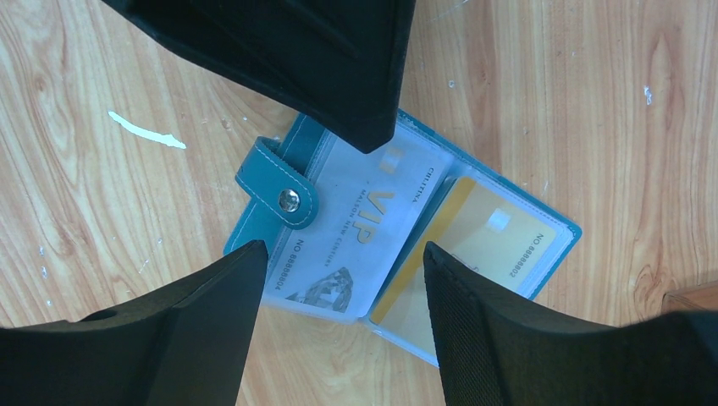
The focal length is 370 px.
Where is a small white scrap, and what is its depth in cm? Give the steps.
Location: (144, 133)
Edges: (110, 117), (185, 147)
Size in pixels = √((185 - 110)² + (147 - 117)²) = 81 px
Real size ≈ 3.4 cm
Distance from the camera = focal length × real size / size in pixels = 370 × 3.4 / 81 = 15.5 cm
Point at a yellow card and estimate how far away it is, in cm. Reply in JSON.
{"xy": [478, 245], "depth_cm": 17.3}
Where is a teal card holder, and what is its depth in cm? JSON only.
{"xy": [271, 211], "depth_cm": 15.8}
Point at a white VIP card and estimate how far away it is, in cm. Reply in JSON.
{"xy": [356, 224], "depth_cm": 16.4}
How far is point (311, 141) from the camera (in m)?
0.158
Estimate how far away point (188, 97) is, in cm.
15.9
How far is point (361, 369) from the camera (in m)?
0.208
